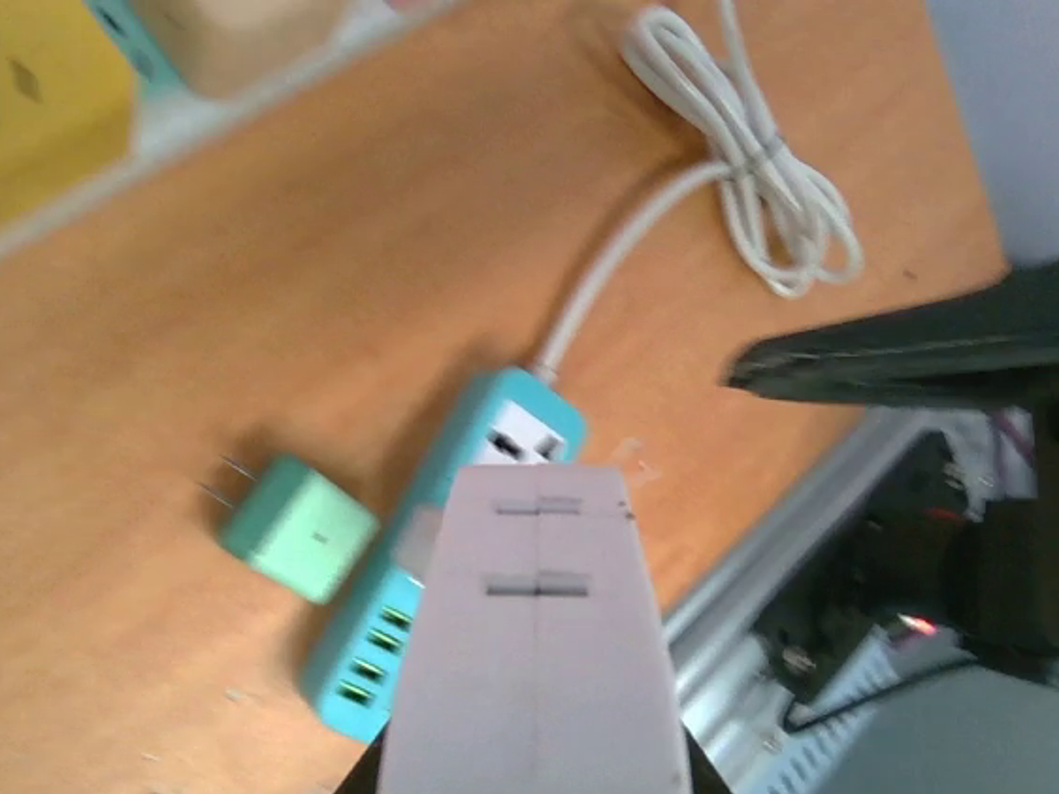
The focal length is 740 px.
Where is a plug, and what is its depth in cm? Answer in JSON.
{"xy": [300, 532], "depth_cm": 26.7}
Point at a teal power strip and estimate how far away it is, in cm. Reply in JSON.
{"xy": [509, 419], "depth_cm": 30.3}
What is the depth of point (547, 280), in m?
0.345
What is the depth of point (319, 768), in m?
0.299
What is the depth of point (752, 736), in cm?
41.7
